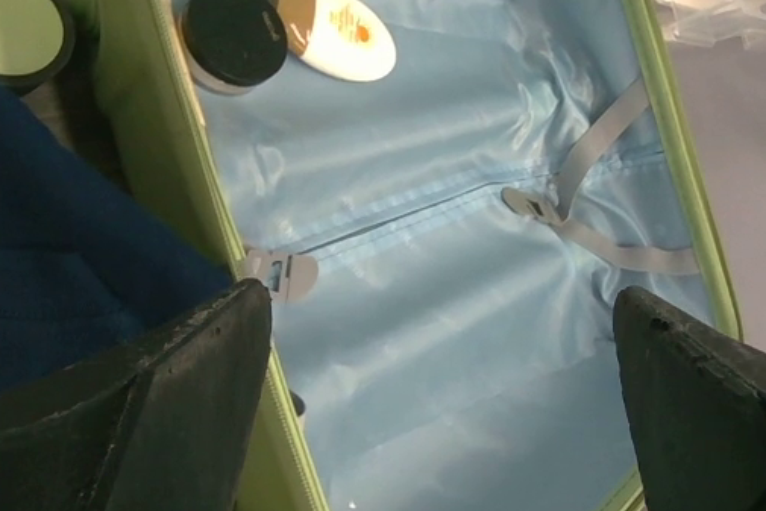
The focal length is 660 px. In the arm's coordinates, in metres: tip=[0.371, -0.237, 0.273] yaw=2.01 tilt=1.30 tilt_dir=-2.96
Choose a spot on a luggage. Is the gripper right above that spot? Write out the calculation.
Luggage: at (470, 185)
Where the gripper would land: (103, 367)
Gap right in the image ≈ 0.244 m
Gap up in the image ≈ 0.155 m
Image right, in the arm's axes = (cos(yaw), sin(yaw)) = (cos(2.01), sin(2.01)) = (-0.425, 0.905)
Image up, in the arm's axes = (-sin(yaw), cos(yaw)) = (-0.905, -0.425)
Move = gap right × image right + gap up × image up = 0.244 × (-0.425, 0.905) + 0.155 × (-0.905, -0.425) = (-0.244, 0.155) m
Goal = tip + move = (0.371, -0.237) + (-0.244, 0.155) = (0.127, -0.082) m
Length of the move = √((-0.244)² + 0.155²) = 0.289 m
Lined up (within 0.02 m)? 0.289 ≥ 0.02, so no
